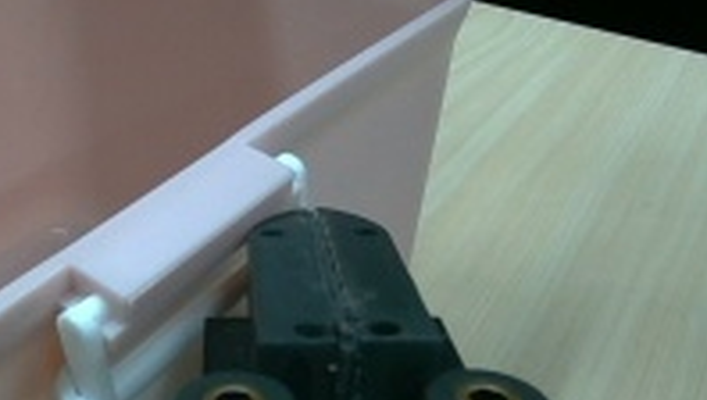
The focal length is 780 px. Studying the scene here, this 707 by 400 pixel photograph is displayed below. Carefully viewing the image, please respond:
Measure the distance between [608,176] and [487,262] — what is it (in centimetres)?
8.9

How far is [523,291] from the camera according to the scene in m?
0.285

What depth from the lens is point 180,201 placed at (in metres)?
0.081

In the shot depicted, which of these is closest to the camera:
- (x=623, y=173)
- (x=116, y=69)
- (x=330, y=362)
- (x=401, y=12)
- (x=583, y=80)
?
(x=330, y=362)

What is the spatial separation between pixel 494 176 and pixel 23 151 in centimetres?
19.4

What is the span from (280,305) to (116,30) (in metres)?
0.186

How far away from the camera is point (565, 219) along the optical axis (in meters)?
0.323

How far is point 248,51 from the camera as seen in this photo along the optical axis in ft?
0.712

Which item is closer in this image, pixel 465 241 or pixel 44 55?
pixel 44 55

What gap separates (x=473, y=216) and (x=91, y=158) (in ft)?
0.497

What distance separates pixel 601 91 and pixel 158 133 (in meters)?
0.257

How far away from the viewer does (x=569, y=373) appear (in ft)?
0.835

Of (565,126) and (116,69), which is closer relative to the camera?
(116,69)

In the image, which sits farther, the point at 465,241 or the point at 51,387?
the point at 465,241

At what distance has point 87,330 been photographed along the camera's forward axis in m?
0.077

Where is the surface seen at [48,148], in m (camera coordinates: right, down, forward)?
(-0.110, -0.019, 0.269)

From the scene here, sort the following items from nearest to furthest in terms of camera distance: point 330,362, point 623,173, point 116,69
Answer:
point 330,362
point 116,69
point 623,173

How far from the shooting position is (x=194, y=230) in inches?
3.09

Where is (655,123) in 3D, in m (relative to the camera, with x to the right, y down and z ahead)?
(0.143, -0.037, 0.395)

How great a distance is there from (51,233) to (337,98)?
7.90 inches

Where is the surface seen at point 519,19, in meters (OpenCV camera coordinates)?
(0.099, -0.109, 0.492)

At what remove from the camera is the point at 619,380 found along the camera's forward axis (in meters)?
0.254

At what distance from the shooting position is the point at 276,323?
2.99 inches
